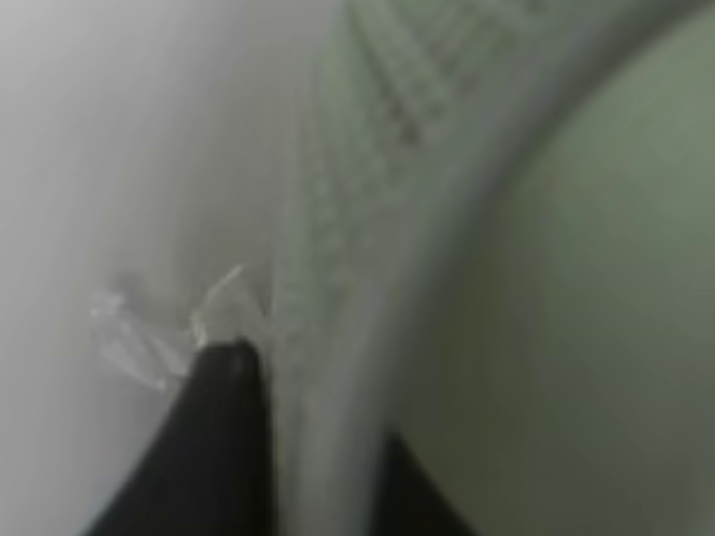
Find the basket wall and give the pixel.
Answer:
(443, 66)

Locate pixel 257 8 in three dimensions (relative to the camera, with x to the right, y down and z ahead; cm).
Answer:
(-2.0, -5.1, 23.1)

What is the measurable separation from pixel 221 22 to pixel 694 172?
106 millimetres

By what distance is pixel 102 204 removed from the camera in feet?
0.79

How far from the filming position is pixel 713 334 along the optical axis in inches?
6.58

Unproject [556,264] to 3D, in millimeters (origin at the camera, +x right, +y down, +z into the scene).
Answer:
(26, -1, 160)

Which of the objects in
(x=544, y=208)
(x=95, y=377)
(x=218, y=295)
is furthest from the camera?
(x=95, y=377)

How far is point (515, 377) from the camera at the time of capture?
6.46 inches

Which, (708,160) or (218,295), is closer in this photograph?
(708,160)

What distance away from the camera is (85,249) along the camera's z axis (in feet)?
0.80

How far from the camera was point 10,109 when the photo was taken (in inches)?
9.06

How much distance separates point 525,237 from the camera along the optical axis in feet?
0.52

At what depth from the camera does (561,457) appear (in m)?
0.17

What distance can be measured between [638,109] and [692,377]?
38 millimetres

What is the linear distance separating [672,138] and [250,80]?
102 mm

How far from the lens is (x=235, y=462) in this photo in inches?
3.77

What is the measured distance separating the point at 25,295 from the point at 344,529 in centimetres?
17.2

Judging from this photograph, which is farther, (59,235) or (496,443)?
(59,235)
